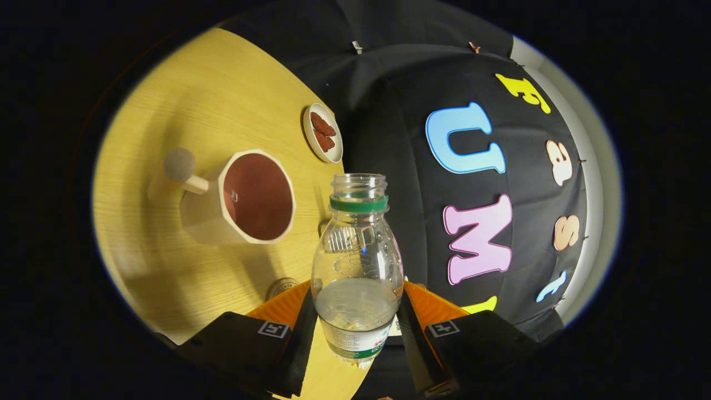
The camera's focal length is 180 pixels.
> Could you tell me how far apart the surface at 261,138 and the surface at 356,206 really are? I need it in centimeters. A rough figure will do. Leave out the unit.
34
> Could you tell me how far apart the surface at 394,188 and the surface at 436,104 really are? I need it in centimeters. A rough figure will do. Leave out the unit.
45
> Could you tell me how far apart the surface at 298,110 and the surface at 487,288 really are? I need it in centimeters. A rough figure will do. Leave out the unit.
103
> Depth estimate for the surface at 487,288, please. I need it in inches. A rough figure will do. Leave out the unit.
22
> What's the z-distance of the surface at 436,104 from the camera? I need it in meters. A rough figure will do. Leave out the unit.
0.59
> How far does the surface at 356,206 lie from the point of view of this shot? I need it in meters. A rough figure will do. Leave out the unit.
0.09
